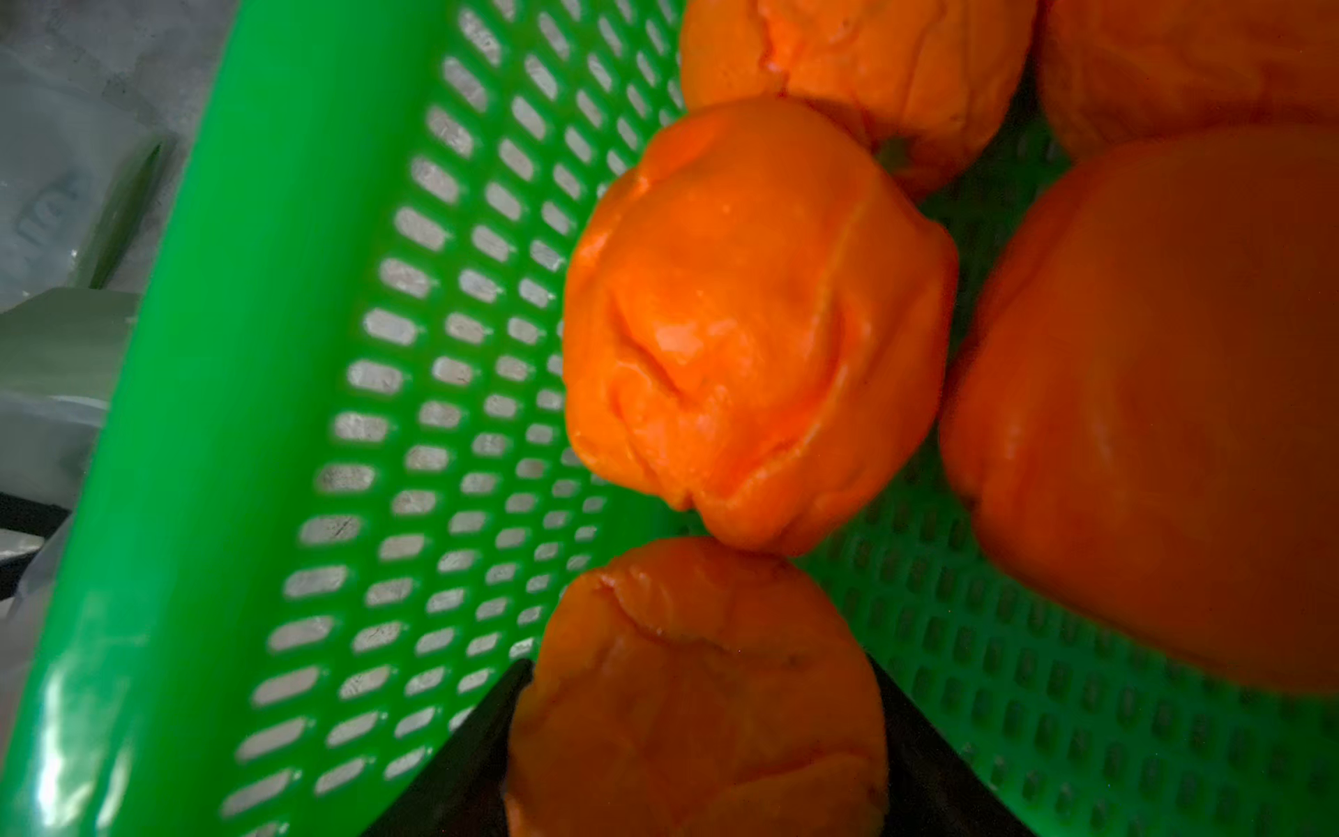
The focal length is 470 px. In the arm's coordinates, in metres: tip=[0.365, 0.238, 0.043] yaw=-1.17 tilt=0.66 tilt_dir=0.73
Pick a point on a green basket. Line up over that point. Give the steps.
Green basket: pixel (216, 449)
Where the gripper would land: (685, 682)
Gap right in the picture ≈ -0.053 m
Gap up in the picture ≈ 0.040 m
Picture right, in the arm's axes = (cos(yaw), sin(yaw)) = (cos(-1.17), sin(-1.17)) = (0.390, -0.921)
Picture up, in the arm's axes = (-sin(yaw), cos(yaw)) = (0.921, 0.390)
Move = gap right · picture right + gap up · picture up = -0.053 · (0.390, -0.921) + 0.040 · (0.921, 0.390) = (0.016, 0.064) m
New position = tip + move = (0.365, 0.238) + (0.016, 0.064) = (0.381, 0.302) m
Distance to move = √(0.016² + 0.064²) = 0.066 m
Lined up before the move (within 0.02 m)? 0.066 ≥ 0.02, so no
